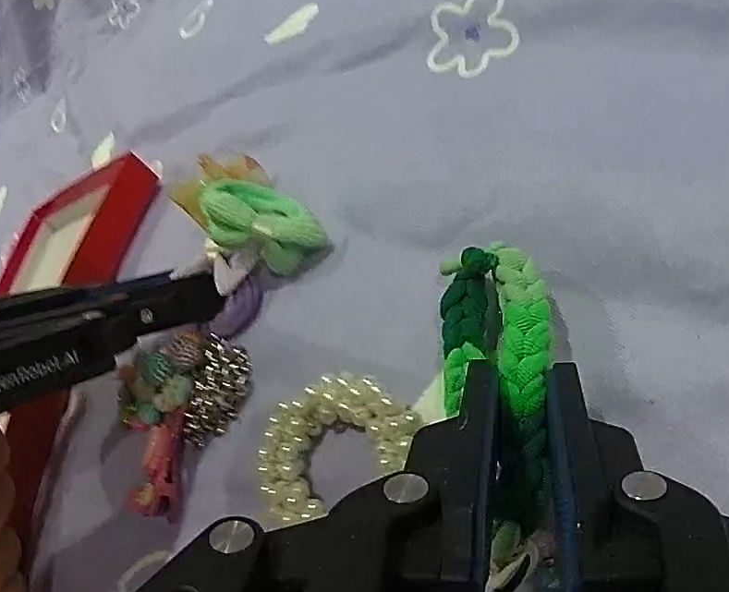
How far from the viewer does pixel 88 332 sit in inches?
6.60

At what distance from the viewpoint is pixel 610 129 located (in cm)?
16.1

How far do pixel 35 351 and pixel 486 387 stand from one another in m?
0.131

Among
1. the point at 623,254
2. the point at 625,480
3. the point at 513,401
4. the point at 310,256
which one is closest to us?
the point at 625,480

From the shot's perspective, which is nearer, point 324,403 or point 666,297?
point 666,297

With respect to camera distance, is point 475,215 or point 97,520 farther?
point 97,520

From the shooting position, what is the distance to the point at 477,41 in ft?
0.698

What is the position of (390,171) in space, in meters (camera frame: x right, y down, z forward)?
(0.009, -0.047, 0.211)

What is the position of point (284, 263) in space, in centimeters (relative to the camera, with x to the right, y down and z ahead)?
(-3.0, -1.1, 21.1)

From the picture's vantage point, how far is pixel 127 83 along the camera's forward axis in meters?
0.454

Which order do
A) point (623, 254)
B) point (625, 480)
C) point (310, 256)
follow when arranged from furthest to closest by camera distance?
point (310, 256)
point (623, 254)
point (625, 480)

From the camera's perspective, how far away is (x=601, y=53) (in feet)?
0.573

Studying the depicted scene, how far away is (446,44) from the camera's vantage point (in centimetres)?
22.3

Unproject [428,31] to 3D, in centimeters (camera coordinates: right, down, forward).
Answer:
(2.4, -11.5, 22.9)

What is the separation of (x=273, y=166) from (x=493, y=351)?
0.158 meters

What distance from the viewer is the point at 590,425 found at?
91mm

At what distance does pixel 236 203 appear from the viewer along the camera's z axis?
0.205 m

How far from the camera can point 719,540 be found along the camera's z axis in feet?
0.189

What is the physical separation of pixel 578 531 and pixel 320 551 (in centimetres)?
3.5

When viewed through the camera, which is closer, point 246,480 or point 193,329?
point 246,480

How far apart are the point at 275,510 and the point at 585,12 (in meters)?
0.203

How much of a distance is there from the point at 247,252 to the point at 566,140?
0.407ft

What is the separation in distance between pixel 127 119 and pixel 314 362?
1.131 feet
